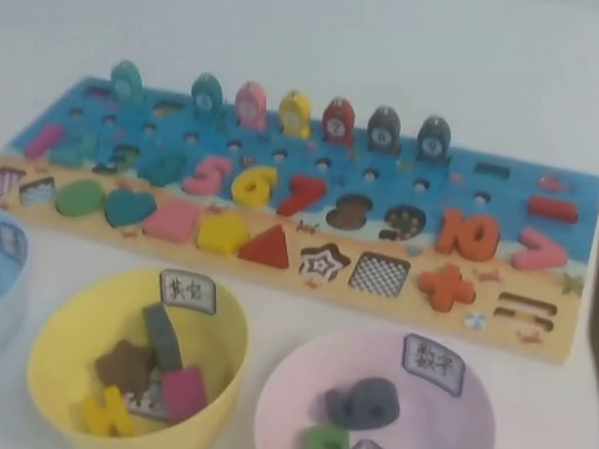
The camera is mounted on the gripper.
How far are the board @ (555, 324) and the pink bowl @ (295, 390) from each other? I need it in cm.
16.5
How long is the board @ (555, 324) please? I need it in cm.
44.2
